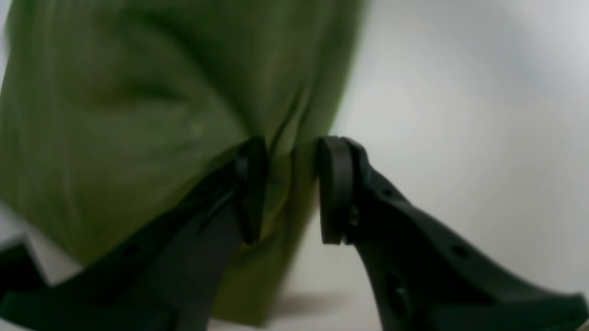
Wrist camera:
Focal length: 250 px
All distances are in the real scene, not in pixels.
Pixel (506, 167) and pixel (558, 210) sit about 2.9 centimetres from each other.
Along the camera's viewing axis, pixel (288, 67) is 10.7 centimetres out.
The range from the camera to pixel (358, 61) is 11.1 centimetres.
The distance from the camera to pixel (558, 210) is 10.5 centimetres.
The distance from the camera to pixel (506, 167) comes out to 10.7 centimetres.
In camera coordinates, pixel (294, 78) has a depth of 10.8 centimetres.
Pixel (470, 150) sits 10.9 centimetres from the camera.
